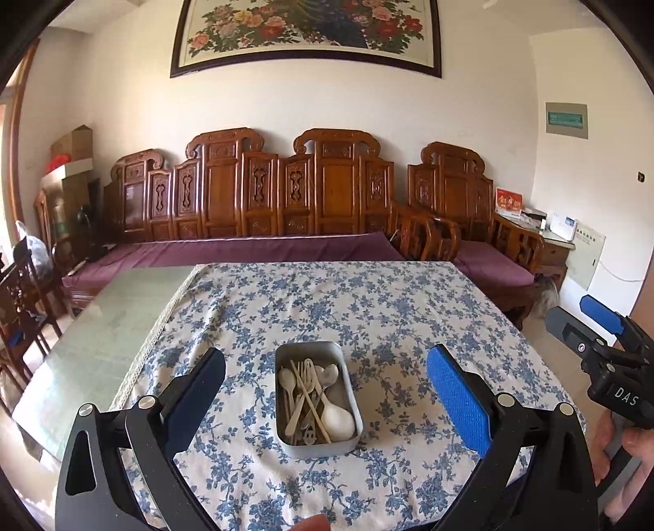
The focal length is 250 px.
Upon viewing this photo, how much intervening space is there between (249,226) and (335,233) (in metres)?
0.525

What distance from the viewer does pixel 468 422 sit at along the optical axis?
0.071 metres

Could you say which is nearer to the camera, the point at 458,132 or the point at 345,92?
the point at 345,92

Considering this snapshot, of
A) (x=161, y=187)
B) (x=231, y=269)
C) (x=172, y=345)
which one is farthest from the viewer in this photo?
(x=161, y=187)

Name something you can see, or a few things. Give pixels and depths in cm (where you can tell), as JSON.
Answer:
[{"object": "flowered cloth", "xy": [368, 310], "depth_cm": 64.8}, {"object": "single worktop", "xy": [102, 339]}, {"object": "utensils", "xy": [314, 404], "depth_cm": 39.0}]

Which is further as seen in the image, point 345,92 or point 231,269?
point 345,92

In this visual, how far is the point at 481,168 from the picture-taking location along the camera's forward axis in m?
1.418

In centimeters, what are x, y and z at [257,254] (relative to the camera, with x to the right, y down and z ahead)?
(-34.3, -11.6, 121.7)

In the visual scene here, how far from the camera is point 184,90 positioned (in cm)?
110.3

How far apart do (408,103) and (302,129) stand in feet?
2.329

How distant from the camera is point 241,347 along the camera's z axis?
0.509 metres

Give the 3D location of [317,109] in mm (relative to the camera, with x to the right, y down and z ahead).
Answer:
(-54, -1025, 1278)

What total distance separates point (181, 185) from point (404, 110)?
59.15 inches

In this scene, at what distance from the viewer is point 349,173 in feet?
4.624

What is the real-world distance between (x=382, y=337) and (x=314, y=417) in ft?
0.856

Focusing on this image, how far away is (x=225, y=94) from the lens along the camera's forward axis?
116.8 cm

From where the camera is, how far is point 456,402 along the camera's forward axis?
0.083m

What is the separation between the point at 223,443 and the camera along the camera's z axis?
12.18 inches
